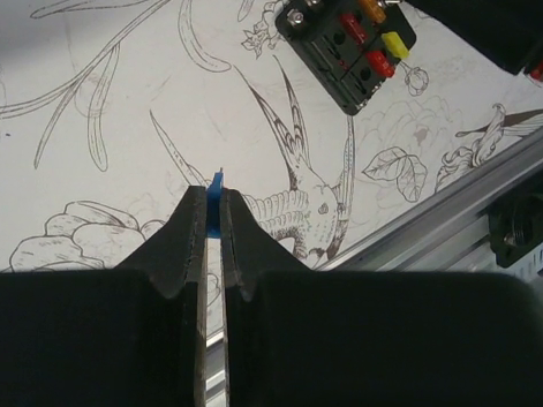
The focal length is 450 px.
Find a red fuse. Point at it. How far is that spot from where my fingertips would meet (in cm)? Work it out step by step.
Where the fingertips would meet: at (201, 196), depth ≈ 15.0 cm
Red fuse: at (349, 22), depth ≈ 24.4 cm
Forward = object depth − fingertip depth = 24.4 − 15.0 = 9.4 cm
Right of the fingertips ≈ 7.6 cm
Down from the fingertips ≈ -8.3 cm
Distance = √(forward² + right² + down²) = √(9.4² + 7.6² + (-8.3)²) = 14.7 cm
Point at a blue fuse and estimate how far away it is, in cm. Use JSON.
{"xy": [218, 189], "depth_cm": 14.0}
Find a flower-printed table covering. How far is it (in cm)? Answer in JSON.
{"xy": [70, 53], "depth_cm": 21.6}
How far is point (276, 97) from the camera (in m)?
0.270
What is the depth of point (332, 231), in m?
0.319
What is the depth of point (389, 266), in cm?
35.4
